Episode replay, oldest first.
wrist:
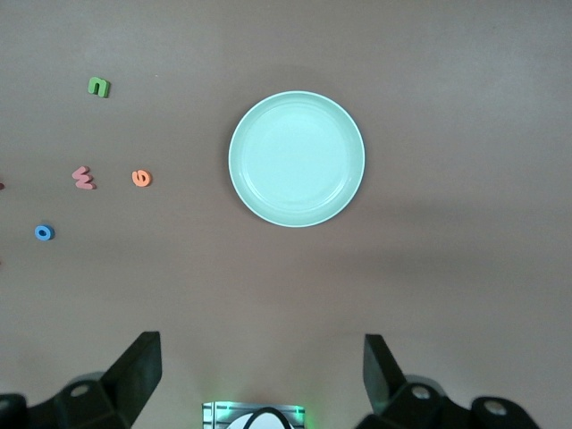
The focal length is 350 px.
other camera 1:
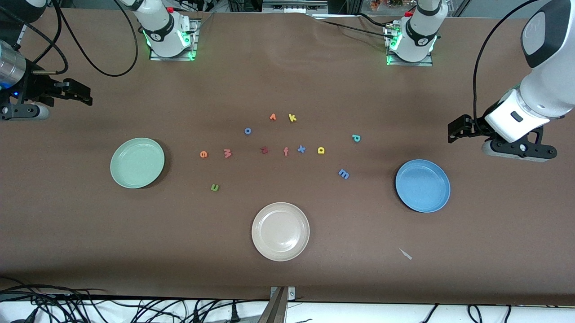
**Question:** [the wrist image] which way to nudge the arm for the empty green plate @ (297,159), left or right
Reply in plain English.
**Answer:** Confirmed: right.

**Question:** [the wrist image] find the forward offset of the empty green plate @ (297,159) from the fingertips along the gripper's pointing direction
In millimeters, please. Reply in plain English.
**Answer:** 375 mm ahead.

